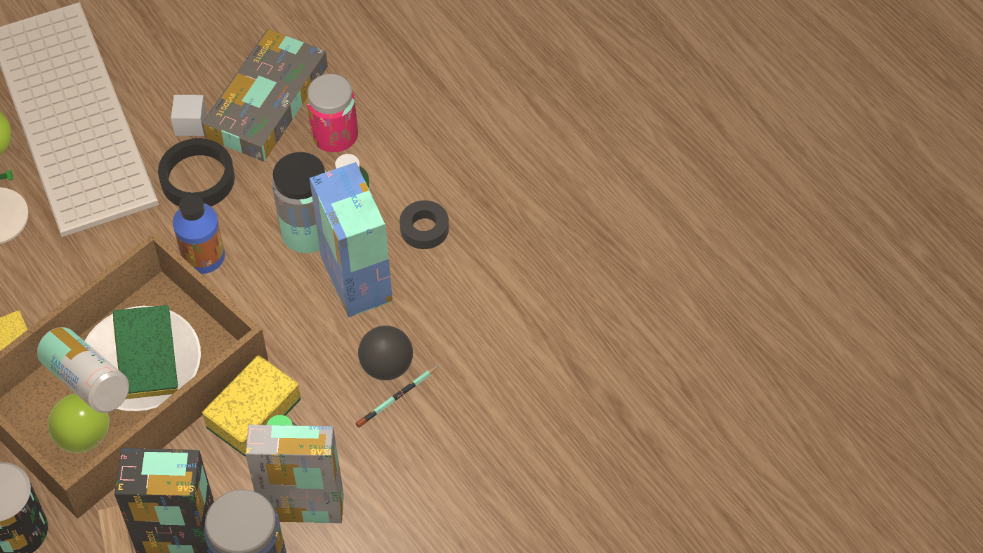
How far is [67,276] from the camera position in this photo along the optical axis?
251.1 centimetres

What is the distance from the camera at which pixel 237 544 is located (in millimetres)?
2177

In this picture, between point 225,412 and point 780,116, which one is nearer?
point 225,412

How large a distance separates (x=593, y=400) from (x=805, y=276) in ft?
1.06

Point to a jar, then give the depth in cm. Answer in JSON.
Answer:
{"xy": [332, 113], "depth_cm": 253.7}

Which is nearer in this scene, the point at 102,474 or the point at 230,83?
the point at 102,474

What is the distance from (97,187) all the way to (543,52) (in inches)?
24.55

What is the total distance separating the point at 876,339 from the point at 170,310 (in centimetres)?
87.6

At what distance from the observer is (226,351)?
2365 millimetres

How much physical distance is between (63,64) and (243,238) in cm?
37.3

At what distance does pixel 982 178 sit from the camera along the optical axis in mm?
2584

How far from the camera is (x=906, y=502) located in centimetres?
233.8

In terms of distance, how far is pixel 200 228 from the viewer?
244.1 cm

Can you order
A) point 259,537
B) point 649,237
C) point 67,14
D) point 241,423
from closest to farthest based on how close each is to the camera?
point 259,537 → point 241,423 → point 649,237 → point 67,14

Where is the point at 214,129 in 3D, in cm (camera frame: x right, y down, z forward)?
(-36.1, -19.2, 259.4)

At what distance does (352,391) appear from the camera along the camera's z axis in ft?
7.94

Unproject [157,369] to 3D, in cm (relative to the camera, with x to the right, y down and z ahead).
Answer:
(-39.6, 11.0, 235.9)

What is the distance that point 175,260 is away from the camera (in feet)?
7.99
